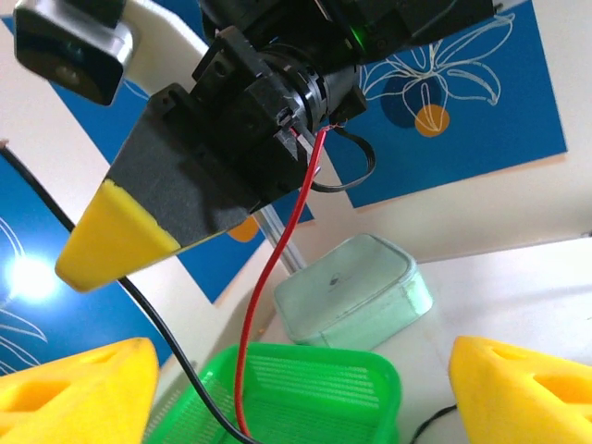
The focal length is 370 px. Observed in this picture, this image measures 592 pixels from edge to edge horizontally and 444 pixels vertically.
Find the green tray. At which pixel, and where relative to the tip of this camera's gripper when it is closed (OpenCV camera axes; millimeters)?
[388, 379], offset (111, 158, 348)

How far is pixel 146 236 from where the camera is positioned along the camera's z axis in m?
0.127

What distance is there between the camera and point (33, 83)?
0.587m

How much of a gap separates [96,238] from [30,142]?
57.4cm

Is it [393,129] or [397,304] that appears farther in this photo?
[393,129]

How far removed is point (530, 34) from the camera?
1.817 ft

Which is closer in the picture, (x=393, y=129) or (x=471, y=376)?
(x=471, y=376)

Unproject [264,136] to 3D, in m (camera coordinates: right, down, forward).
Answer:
(-0.013, -0.034, 0.147)

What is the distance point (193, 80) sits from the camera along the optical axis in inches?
6.63

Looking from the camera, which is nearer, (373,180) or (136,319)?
(136,319)

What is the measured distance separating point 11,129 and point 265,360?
53.8 cm

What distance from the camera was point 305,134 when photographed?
156mm

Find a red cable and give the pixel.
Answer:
(292, 220)

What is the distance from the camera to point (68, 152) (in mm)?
608

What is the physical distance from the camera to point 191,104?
0.506 ft

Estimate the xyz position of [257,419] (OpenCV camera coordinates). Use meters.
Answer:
(-0.065, 0.332, 0.606)

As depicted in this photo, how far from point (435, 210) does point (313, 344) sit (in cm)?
39.1

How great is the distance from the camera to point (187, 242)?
0.134m

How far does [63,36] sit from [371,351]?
1.971 feet
